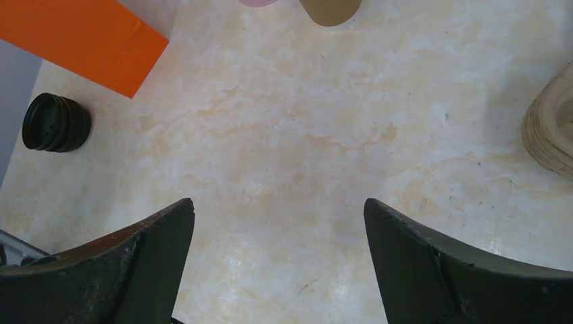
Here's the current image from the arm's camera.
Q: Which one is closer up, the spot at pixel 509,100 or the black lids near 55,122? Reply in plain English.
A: That's the spot at pixel 509,100.
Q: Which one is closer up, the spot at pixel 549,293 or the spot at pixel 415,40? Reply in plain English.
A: That's the spot at pixel 549,293.
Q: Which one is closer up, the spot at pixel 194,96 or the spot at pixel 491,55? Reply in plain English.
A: That's the spot at pixel 491,55.
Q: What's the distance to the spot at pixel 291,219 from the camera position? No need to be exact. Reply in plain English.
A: The spot at pixel 291,219 sits about 0.34 meters away.
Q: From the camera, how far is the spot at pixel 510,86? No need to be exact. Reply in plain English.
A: 0.28 meters or so.
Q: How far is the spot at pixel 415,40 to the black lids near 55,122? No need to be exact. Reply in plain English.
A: I'd say 0.52 meters.
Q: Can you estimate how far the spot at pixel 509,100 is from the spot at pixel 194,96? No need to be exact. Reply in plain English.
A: It comes to 0.38 meters.
